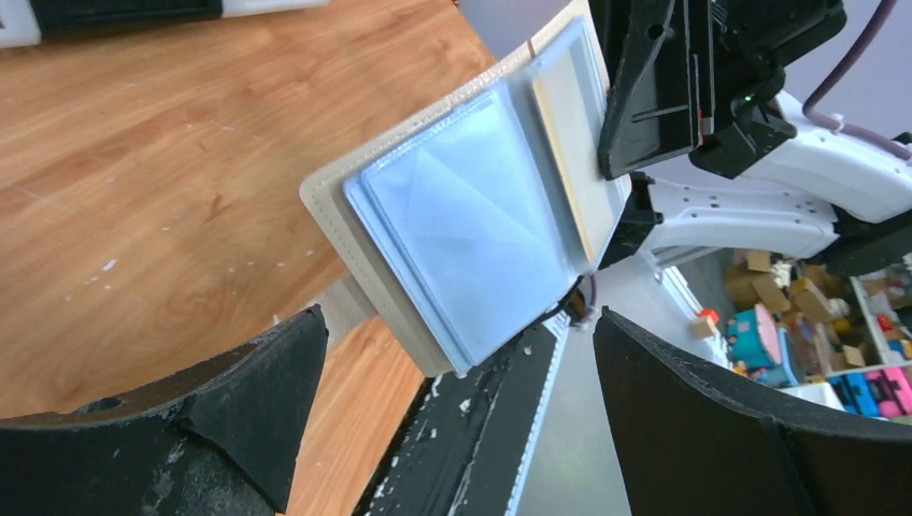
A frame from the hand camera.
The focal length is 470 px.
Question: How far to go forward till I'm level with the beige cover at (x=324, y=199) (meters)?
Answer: 0.025

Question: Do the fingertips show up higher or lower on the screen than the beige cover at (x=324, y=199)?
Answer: lower

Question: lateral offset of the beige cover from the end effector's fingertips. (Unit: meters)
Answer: left 0.042

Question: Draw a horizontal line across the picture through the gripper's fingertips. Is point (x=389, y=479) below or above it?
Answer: below

